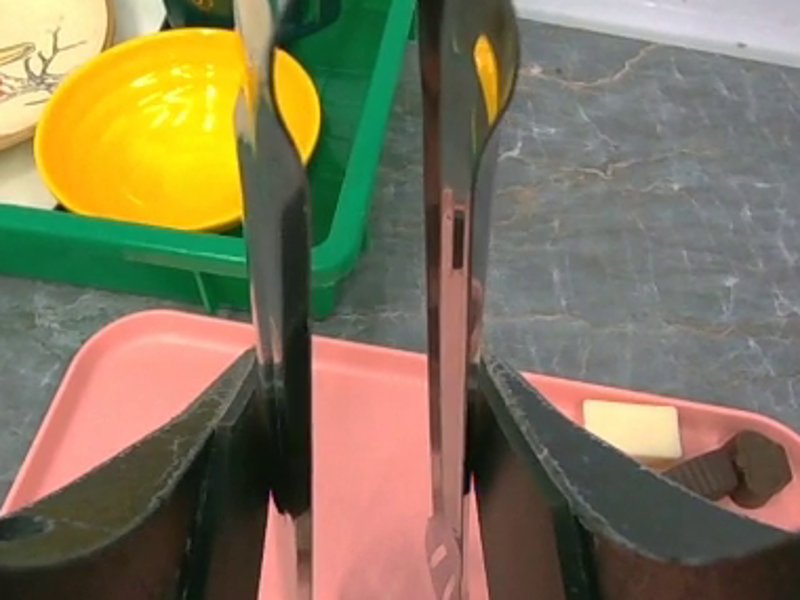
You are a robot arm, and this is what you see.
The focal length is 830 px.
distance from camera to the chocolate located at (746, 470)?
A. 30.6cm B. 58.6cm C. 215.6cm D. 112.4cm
A. 30.6cm
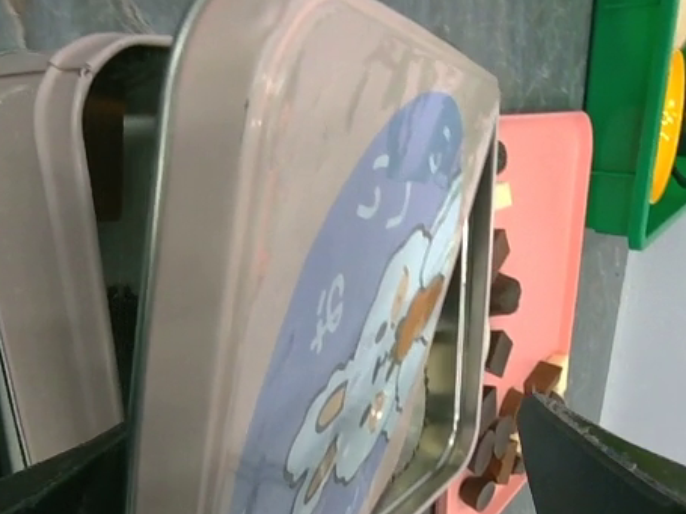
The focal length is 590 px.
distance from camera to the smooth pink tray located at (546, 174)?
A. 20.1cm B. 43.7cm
B. 43.7cm
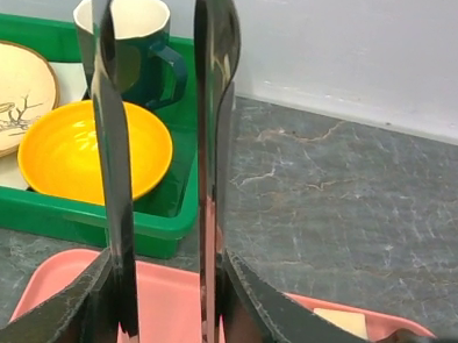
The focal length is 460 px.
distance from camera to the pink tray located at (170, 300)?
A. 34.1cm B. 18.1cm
A. 34.1cm
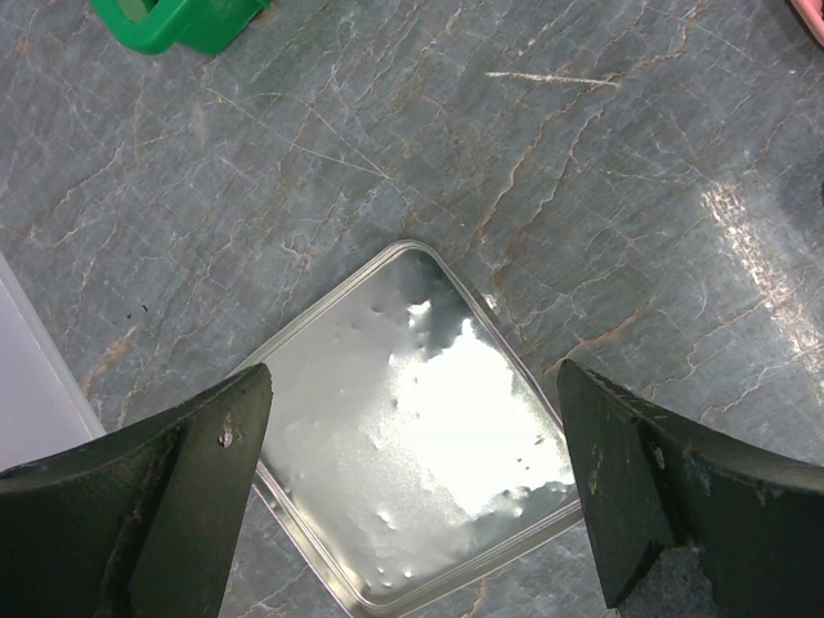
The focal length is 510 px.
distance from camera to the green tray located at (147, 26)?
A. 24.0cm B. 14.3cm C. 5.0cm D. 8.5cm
A. 24.0cm
